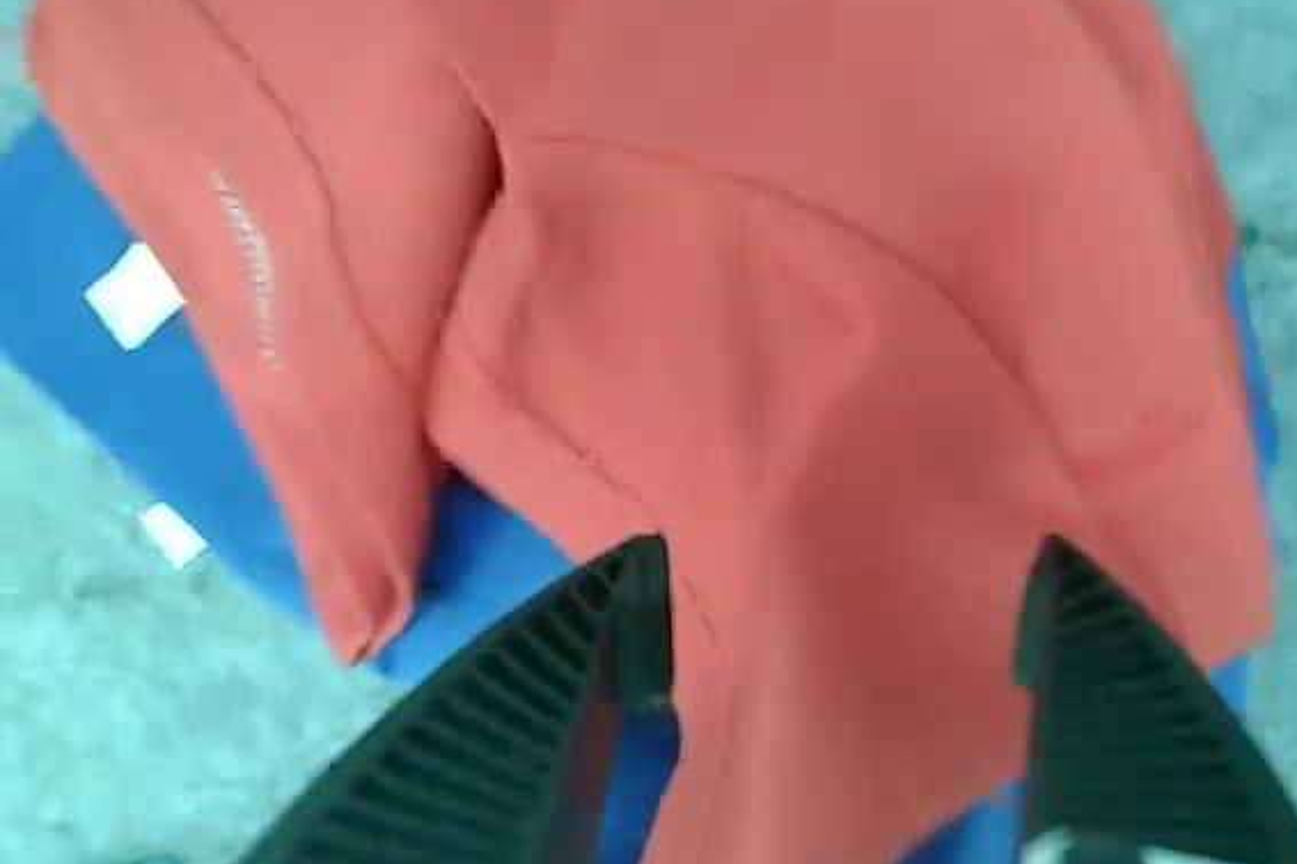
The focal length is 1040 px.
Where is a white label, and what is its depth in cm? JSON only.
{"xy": [131, 294], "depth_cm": 18.3}
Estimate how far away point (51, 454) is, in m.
0.20
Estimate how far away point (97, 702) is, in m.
0.21
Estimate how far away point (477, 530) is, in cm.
18.1
